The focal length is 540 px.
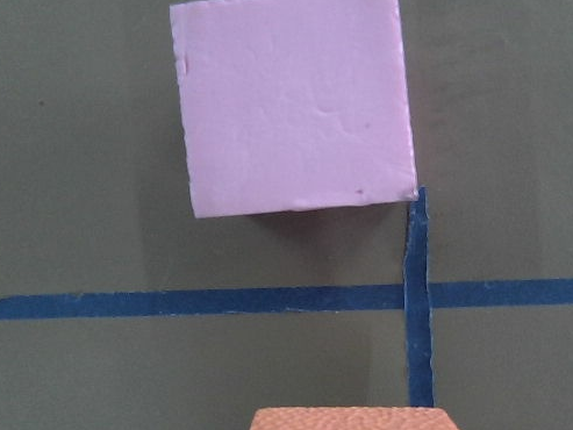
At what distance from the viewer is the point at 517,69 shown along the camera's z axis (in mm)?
194

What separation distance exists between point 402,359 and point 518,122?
98 millimetres

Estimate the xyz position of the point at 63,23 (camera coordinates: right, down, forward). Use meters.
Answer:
(-0.085, -0.073, 0.212)

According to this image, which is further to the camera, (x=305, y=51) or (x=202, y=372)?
(x=202, y=372)

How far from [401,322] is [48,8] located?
18.0 cm

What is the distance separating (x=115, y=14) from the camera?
210 millimetres

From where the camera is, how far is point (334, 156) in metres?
0.14

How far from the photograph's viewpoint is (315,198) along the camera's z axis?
143 mm

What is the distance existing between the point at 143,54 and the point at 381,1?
10.5 cm

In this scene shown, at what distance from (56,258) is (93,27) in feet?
0.30

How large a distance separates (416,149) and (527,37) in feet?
0.19

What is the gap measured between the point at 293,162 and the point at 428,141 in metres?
0.08

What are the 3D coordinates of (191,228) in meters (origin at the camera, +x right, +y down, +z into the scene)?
(-0.036, 0.005, 0.209)

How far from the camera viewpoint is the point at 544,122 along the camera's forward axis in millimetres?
193

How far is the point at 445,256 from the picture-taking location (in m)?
0.20

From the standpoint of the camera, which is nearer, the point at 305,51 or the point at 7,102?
the point at 305,51

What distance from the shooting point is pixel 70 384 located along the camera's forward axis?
21.6 cm

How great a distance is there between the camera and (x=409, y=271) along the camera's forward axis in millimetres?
199

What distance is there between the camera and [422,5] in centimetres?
19.7

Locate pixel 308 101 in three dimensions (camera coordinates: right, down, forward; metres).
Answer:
(0.006, -0.030, 0.143)

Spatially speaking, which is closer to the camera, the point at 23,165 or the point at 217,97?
the point at 217,97
